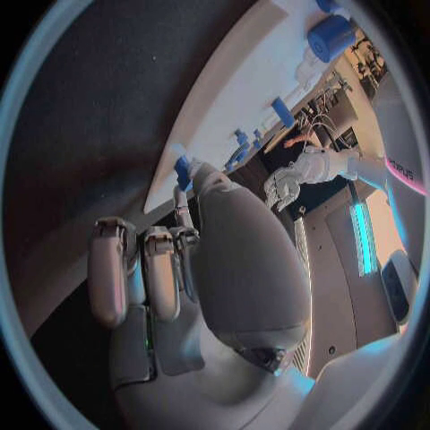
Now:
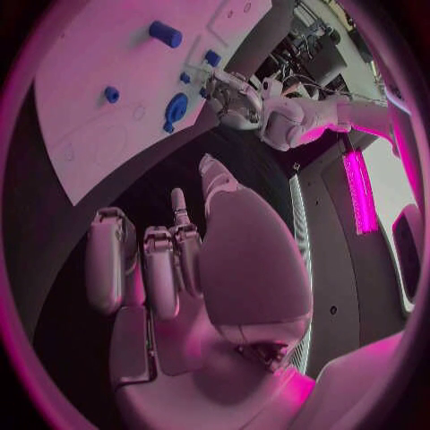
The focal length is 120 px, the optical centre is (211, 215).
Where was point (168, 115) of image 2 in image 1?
[234, 157]
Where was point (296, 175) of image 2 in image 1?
[301, 217]
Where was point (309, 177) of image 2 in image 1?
[314, 221]
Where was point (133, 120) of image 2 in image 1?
[219, 154]
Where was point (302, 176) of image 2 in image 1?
[307, 220]
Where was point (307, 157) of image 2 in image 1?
[313, 201]
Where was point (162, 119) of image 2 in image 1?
[228, 158]
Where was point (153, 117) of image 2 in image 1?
[226, 156]
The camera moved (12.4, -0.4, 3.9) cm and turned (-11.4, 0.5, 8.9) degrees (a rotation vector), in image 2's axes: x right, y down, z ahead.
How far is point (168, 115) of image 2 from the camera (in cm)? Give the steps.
In image 1: (234, 157)
Lens distortion: too large to triangulate
Estimated depth ≈ 21.0 cm
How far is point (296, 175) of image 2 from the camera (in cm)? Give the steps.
In image 1: (301, 217)
Lens distortion: too large to triangulate
Estimated depth ≈ 234.8 cm
